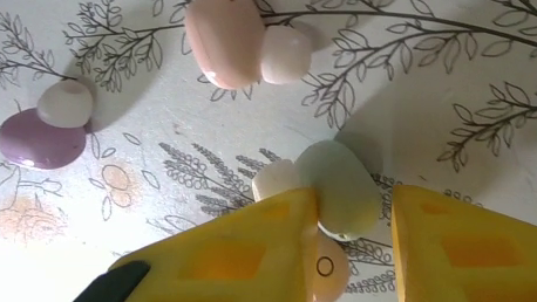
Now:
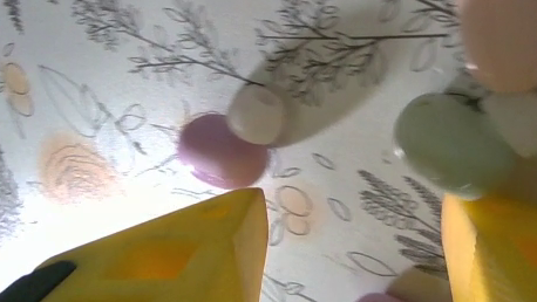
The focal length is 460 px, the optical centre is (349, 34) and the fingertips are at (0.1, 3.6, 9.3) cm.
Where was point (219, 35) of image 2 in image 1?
[35, 39]
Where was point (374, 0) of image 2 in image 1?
out of view
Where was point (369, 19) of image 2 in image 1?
[145, 15]
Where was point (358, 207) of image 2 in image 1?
[164, 175]
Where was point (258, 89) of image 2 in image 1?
[70, 82]
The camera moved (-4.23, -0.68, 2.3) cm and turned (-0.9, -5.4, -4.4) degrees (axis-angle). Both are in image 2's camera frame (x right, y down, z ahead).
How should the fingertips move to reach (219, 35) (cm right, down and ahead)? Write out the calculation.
In image 1: (35, 39)
Lens distortion: small
Without the rotation = (35, 39) rotated by (0.9, 5.4, 4.4) degrees = (96, 11)
Parallax in x = 96 - 219 = -123 px
Pixels from centre = 96 - 349 = -253 px
Depth = (focal length * move right - pixels from centre * move ahead) / parallax = (460 * (-4.23) - (-253) * 2.3) / (-123) = (-1945.8 - (-581.9)) / (-123) = -1363.9 / (-123) = 11.1 cm
Right of the camera = (x - centre x) * depth / focal length = (219 - 349) * 11.1 / 460 = -3.1 cm
Down from the camera = (y - centre y) * depth / focal length = (35 - 34) * 11.1 / 460 = 0.0 cm
Offset = (right, down, depth) - fingertips = (-3.1, 0.0, 11.1) - (0.1, 3.6, 9.3) = (-3.2, -3.6, 1.8) cm
Between the fingers? no
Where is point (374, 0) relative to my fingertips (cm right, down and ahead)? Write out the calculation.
In image 1: out of view, so can't triangulate
Estimated depth: about 9.0 cm
Right of the camera = (x - centre x) * depth / focal length = (374 - 349) * 9.0 / 460 = 0.5 cm
Down from the camera = (y - centre y) * depth / focal length = (0 - 34) * 9.0 / 460 = -0.7 cm
Offset = (right, down, depth) - fingertips = (0.5, -0.7, 9.0) - (0.1, 3.6, 9.3) = (0.4, -4.3, -0.3) cm
Between the fingers? no
